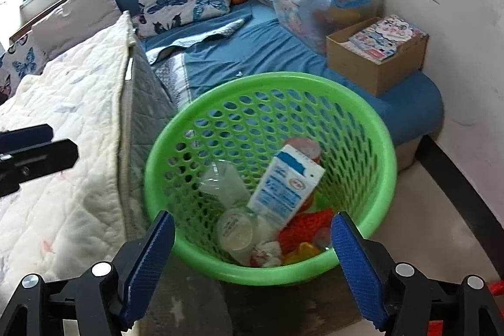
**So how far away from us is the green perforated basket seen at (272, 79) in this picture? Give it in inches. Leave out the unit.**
14.0

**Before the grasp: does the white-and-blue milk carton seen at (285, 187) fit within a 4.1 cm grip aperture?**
No.

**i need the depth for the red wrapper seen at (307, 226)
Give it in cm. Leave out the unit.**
36.8

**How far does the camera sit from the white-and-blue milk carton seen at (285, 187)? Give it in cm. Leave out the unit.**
34.1

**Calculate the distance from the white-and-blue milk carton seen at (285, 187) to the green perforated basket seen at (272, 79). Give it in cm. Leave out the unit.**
14.6

